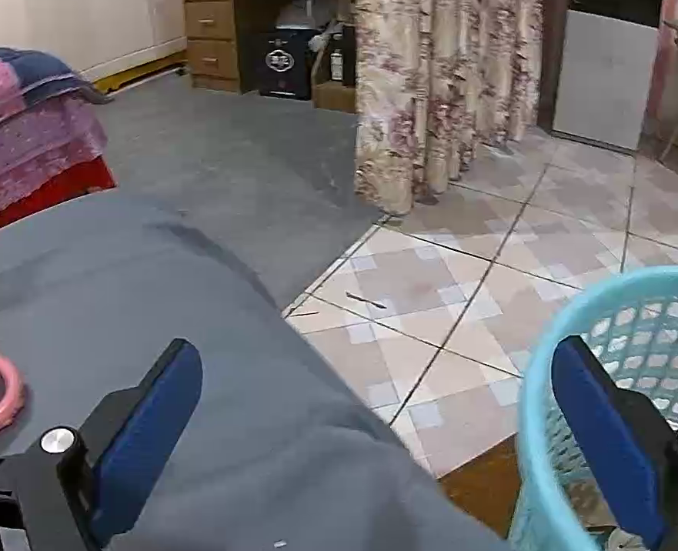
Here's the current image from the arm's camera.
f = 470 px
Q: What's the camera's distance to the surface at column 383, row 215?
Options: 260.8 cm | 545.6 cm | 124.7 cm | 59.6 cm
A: 124.7 cm
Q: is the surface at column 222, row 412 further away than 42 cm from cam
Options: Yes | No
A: No
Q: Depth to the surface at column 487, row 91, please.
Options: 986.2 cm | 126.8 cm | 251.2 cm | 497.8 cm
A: 126.8 cm
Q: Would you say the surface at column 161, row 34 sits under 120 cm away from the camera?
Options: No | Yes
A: No
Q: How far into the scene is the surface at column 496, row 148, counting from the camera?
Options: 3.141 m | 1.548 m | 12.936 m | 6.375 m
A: 1.548 m
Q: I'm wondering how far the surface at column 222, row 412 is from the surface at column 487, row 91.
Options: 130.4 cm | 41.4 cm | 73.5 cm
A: 130.4 cm
